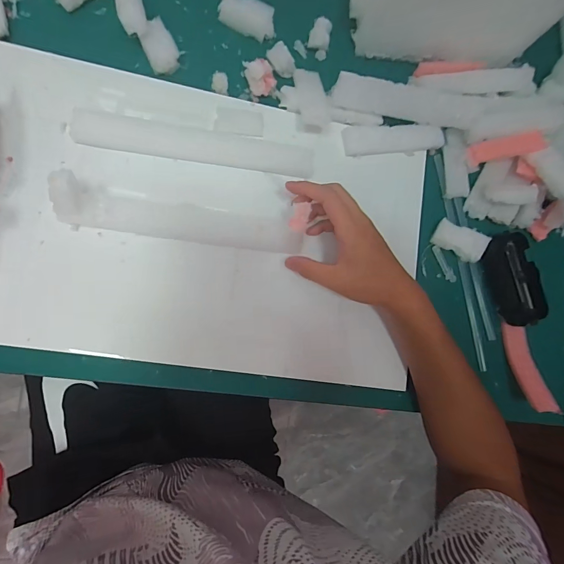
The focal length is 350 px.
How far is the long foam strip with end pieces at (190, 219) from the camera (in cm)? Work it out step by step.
Edges: (48, 193), (301, 246)
Actual span ≈ 25.3 cm
Apparent span = √((301 - 48)² + (246 - 193)²) = 258 px
Depth = focal length × actual span / apparent span = 350 × 25.3 / 258 = 34.3 cm
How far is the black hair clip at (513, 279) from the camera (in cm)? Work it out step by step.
Edges: (498, 234), (529, 326)
Actual span ≈ 11.9 cm
Apparent span = √((529 - 498)² + (326 - 234)²) = 97 px
Depth = focal length × actual span / apparent span = 350 × 11.9 / 97 = 42.9 cm
